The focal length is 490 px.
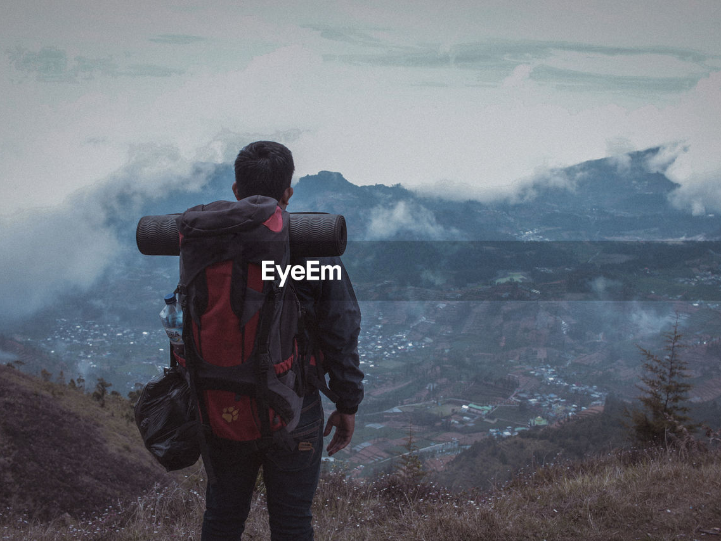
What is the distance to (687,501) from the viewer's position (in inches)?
135

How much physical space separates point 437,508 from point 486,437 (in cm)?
1985

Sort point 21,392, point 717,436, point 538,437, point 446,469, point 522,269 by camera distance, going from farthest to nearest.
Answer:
point 522,269 → point 538,437 → point 446,469 → point 21,392 → point 717,436

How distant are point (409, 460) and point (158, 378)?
323 cm

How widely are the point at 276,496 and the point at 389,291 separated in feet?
188

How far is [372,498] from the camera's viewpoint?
159 inches

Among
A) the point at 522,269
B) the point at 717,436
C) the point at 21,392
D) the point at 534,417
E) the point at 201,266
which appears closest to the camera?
the point at 201,266

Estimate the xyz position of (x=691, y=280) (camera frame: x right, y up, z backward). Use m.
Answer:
(41.62, -1.20, -60.73)

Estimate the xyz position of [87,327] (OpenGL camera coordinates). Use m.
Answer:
(-27.76, -5.82, -49.64)

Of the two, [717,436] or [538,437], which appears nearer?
[717,436]

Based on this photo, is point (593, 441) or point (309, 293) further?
point (593, 441)

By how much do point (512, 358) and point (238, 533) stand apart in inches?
2009

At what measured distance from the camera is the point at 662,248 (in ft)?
238

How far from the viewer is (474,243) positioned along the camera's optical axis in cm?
7550

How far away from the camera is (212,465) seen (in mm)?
1865

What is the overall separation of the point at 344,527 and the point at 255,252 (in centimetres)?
242

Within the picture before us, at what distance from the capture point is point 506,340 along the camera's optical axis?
56002 millimetres

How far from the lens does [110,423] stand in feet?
28.0

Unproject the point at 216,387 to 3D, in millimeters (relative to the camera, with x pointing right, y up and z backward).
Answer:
(-503, -408, -1700)

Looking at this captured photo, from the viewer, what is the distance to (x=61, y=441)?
658 cm

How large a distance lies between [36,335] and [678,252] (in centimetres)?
7945

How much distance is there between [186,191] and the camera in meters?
56.3

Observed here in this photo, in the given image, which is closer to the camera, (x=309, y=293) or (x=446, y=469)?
(x=309, y=293)
